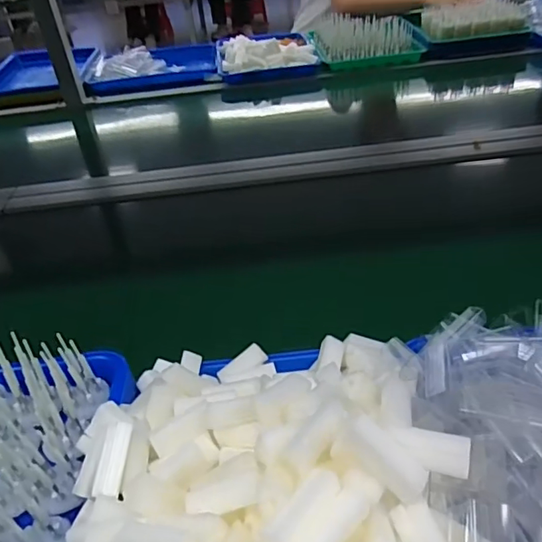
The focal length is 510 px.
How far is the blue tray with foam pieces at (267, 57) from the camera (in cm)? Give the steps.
Edges: (216, 62), (316, 52)
Physical size: about 25.6 cm
Apparent size = sqrt((316 - 216)^2 + (62 - 52)^2) = 100 px
Depth = focal length * physical size / apparent size = 510 * 25.6 / 100 = 130.6 cm
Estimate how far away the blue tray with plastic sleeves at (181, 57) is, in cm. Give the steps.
Edges: (84, 83), (216, 68)
Physical size: about 34.5 cm
Apparent size = sqrt((216 - 84)^2 + (83 - 68)^2) = 133 px
Depth = focal length * physical size / apparent size = 510 * 34.5 / 133 = 132.3 cm
